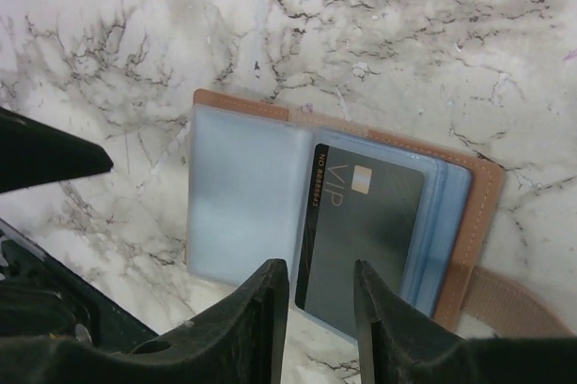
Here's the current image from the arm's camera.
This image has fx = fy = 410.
(1) Could you estimate how far the black VIP credit card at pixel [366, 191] is from the camera?
Solution: 6.8 inches
(2) In the photo, does the black VIP credit card appear to the left of the hand? True or false?
Solution: False
